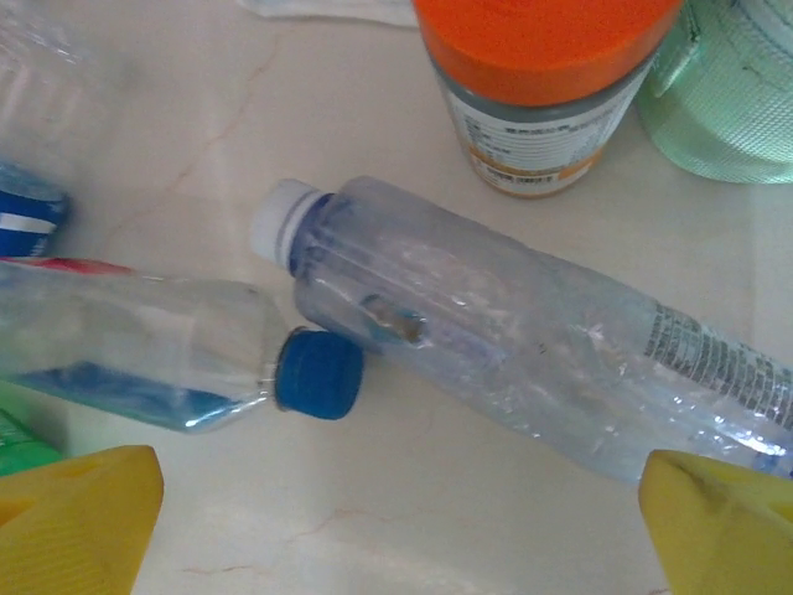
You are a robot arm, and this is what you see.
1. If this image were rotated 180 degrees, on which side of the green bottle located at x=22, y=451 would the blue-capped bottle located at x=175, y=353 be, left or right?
left
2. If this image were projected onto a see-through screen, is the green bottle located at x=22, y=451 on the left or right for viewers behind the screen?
right
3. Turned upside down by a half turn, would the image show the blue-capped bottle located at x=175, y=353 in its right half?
yes
